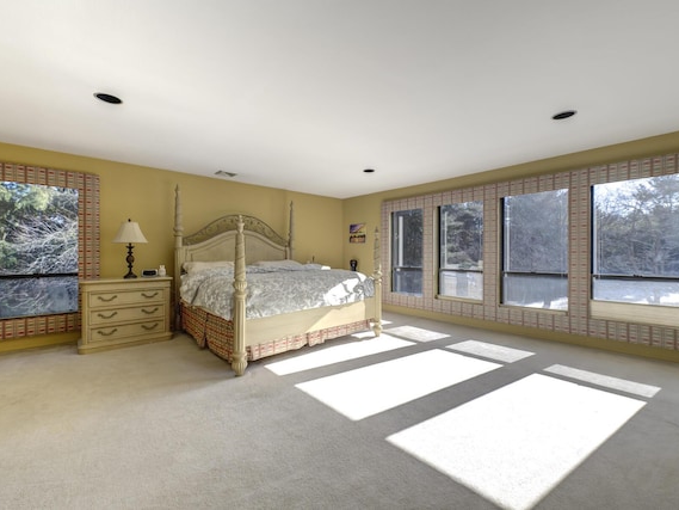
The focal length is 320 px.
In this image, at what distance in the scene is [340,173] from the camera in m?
4.98

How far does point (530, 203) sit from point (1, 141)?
6.59 metres

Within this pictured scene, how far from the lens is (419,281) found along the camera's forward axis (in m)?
5.88

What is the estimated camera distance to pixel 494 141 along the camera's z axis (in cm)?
355

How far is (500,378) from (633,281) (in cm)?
226

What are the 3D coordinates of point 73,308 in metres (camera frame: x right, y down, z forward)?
(-3.35, 0.68, 4.00)

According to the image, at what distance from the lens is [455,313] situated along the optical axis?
5164 mm

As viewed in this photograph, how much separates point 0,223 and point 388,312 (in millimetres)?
5597

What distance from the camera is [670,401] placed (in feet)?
7.88

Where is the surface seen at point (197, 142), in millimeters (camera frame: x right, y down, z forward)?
(-1609, -1270, 3601)

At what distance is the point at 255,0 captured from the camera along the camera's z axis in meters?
1.57

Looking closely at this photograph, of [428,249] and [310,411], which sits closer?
[310,411]

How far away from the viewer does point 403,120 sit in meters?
2.99

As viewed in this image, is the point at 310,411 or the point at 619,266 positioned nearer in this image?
the point at 310,411

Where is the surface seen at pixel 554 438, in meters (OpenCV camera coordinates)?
(1.31, 1.12, 1.93)

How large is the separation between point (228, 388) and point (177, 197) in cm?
308

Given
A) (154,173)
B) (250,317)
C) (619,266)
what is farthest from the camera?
(154,173)

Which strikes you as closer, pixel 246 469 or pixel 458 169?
pixel 246 469

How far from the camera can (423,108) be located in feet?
8.95

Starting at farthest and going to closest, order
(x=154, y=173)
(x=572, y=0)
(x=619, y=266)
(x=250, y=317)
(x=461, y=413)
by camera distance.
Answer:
(x=154, y=173) > (x=619, y=266) > (x=250, y=317) > (x=461, y=413) > (x=572, y=0)

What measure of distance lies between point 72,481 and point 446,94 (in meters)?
3.33

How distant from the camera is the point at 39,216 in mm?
3807

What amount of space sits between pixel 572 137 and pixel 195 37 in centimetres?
373
